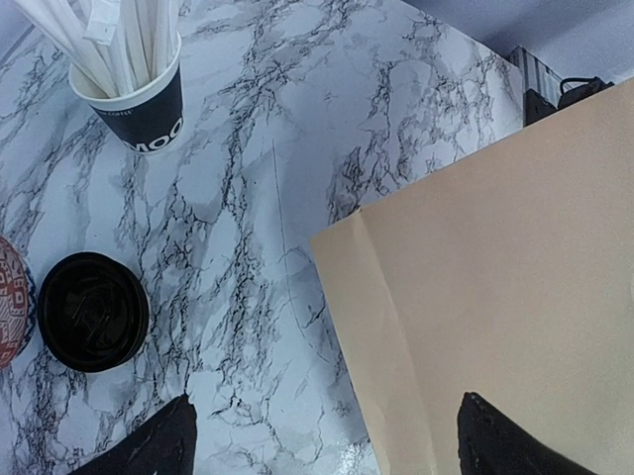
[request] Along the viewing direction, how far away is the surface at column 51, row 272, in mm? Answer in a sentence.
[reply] In camera coordinates, the surface at column 51, row 272 has a depth of 196 millimetres.
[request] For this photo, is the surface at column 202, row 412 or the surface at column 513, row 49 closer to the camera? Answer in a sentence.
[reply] Out of the surface at column 202, row 412 and the surface at column 513, row 49, closest to the camera is the surface at column 202, row 412.
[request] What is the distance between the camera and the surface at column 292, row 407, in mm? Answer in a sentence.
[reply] The camera sees the surface at column 292, row 407 at a depth of 263 millimetres.
